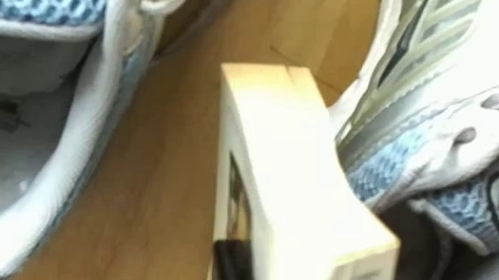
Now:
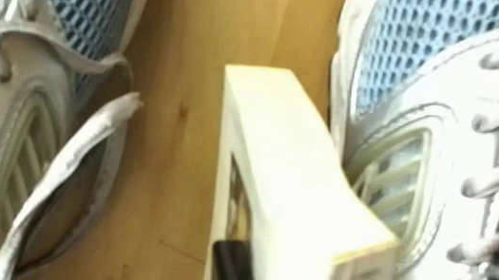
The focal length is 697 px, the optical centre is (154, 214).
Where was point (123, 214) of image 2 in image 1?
[238, 16]
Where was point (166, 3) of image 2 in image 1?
out of view
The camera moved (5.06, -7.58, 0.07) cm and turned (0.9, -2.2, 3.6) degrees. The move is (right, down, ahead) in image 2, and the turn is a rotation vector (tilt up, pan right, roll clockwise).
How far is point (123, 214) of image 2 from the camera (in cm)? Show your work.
Same point in image 1: (238, 16)
Lens distortion: small
Corrected for the turn = (238, 16) rotated by (-0.9, 2.2, -3.6) degrees = (253, 21)
Disparity in y = 21 - 214 = -193 px
Pixels from centre = 21 - 214 = -193 px
Depth = (focal length × move down - pixels from centre × move ahead) / disparity = (697 × (-7.58) - (-193) × 0.07) / (-193) = (-5283.26 - (-13.51)) / (-193) = -5269.75 / (-193) = 27.3 cm
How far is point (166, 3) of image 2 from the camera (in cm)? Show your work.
Same point in image 1: out of view, so can't triangulate
Depth by eye ≈ 24.5 cm
